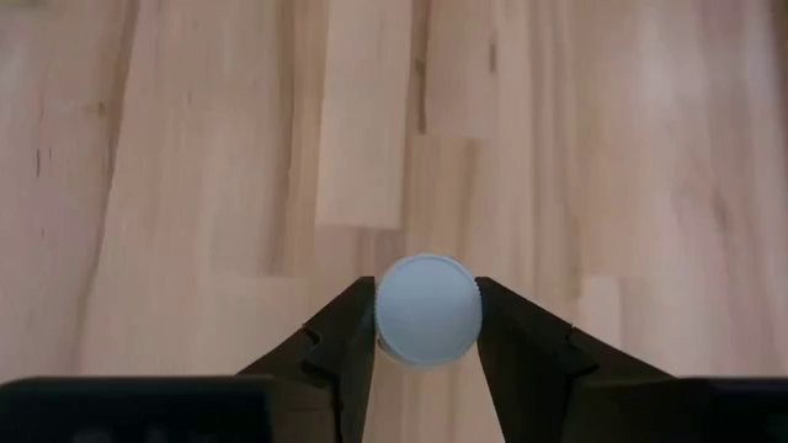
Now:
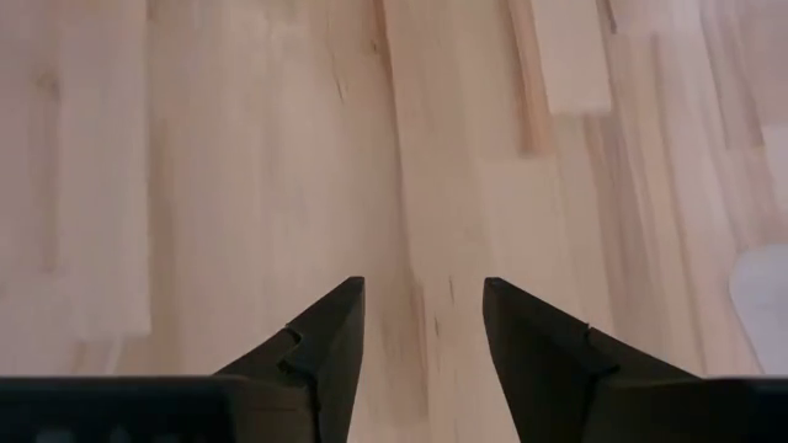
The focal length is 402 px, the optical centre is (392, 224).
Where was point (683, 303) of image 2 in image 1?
out of view
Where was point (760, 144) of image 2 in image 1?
[577, 294]
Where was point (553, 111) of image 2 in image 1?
[318, 222]
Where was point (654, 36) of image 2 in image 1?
[472, 143]
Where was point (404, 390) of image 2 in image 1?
out of view
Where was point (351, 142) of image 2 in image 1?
[33, 231]
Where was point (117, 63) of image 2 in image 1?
out of view
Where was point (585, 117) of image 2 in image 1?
[359, 235]
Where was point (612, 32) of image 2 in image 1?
[419, 132]
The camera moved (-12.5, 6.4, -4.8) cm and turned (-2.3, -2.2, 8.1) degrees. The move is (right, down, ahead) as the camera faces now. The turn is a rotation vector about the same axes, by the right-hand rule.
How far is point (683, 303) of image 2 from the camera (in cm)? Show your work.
Match in image 1: out of view, so can't triangulate
Estimated depth ≈ 23.0 cm
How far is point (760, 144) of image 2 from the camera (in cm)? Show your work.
Match in image 1: (577, 294)
Lens distortion: small
Corrected for the turn = (577, 294) rotated by (2.3, 2.2, -8.1) degrees = (602, 251)
Disparity in x = 602 − 760 = -158 px
Pixels from centre = 602 − 392 = 210 px
Depth = (focal length × move right − pixels from centre × move ahead) / disparity = (402 × (-12.5) − 210 × (-4.8)) / (-158) = (-5025 − (-1008)) / (-158) = -4017 / (-158) = 25.4 cm
